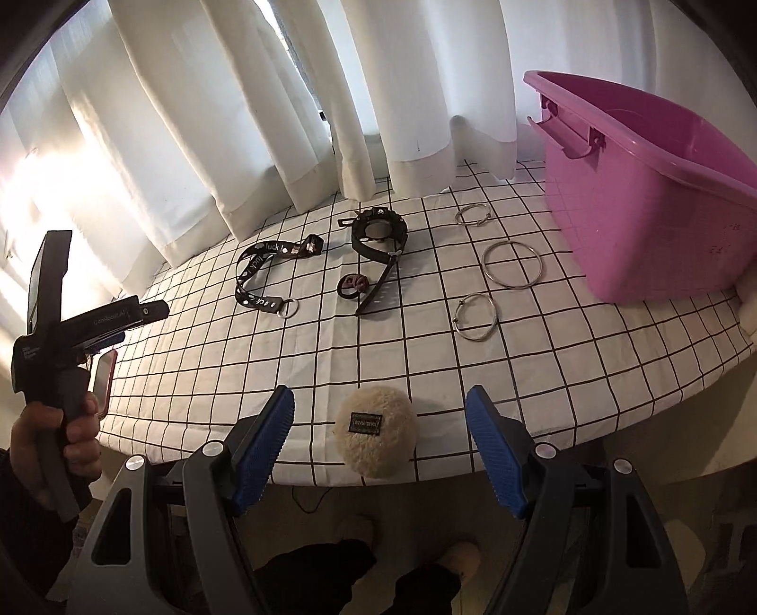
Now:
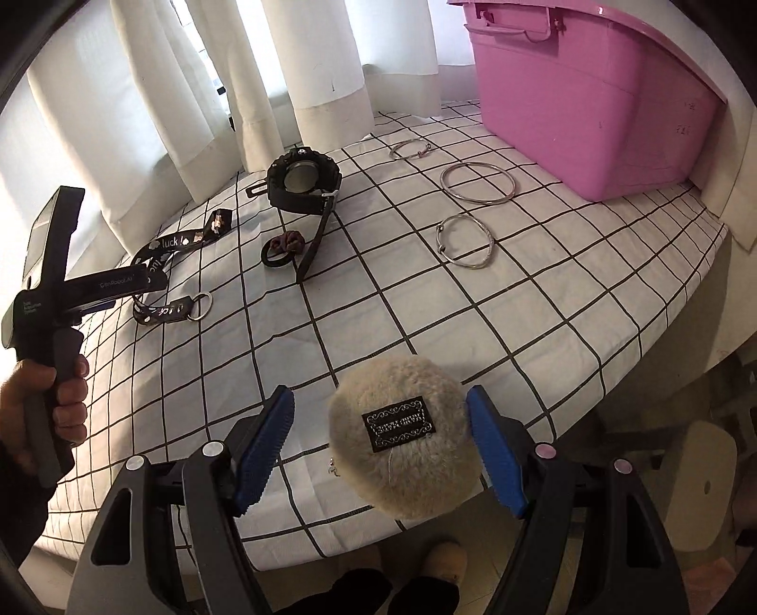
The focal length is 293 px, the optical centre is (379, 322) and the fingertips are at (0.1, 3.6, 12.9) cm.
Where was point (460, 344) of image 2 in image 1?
[437, 389]
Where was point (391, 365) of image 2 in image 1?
[379, 392]
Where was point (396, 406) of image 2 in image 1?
[368, 414]
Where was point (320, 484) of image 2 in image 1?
[328, 442]
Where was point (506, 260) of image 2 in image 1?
[498, 340]
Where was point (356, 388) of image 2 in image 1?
[356, 398]
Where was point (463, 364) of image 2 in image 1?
[434, 402]
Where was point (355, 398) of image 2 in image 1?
[353, 402]
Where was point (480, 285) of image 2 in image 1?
[469, 354]
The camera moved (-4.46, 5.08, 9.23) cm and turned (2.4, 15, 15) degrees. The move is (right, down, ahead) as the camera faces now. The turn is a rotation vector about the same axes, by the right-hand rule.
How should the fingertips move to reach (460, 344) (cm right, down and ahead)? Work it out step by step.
Match in image 1: (437, 389)
Lens distortion: small
With the camera's turn undone = (437, 389) rotated by (-2.4, -15, -15) degrees = (377, 393)
Disparity in x = 377 − 460 = -83 px
Pixels from centre = 377 − 379 = -2 px
Depth = (focal length × move right − pixels from centre × move ahead) / disparity = (293 × (-4.46) − (-2) × 9.23) / (-83) = (-1306.78 − (-18.46)) / (-83) = -1288.32 / (-83) = 15.5 cm
Right of the camera = (x − centre x) × depth / focal length = (460 − 379) × 15.5 / 293 = 4.3 cm
Down from the camera = (y − centre y) × depth / focal length = (344 − 322) × 15.5 / 293 = 1.2 cm
From the fingertips = (right, down, depth) − fingertips = (4.3, 1.2, 15.5) − (0.1, 3.6, 12.9) = (4.2, -2.4, 2.6) cm
Is that point where the fingertips would close? no
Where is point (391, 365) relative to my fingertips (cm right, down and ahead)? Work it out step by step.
Match in image 1: (379, 392)
Lens distortion: small
With the camera's turn undone = (379, 392) rotated by (-2.4, -15, -15) degrees = (322, 415)
Disparity in x = 322 − 391 = -69 px
Pixels from centre = 322 − 379 = -57 px
Depth = (focal length × move right − pixels from centre × move ahead) / disparity = (293 × (-4.46) − (-57) × 9.23) / (-69) = (-1306.78 − (-526.11)) / (-69) = -780.67 / (-69) = 11.3 cm
Right of the camera = (x − centre x) × depth / focal length = (391 − 379) × 11.3 / 293 = 0.5 cm
Down from the camera = (y − centre y) × depth / focal length = (365 − 322) × 11.3 / 293 = 1.7 cm
From the fingertips = (right, down, depth) − fingertips = (0.5, 1.7, 11.3) − (0.1, 3.6, 12.9) = (0.4, -1.9, -1.6) cm
Is that point where the fingertips would close? no
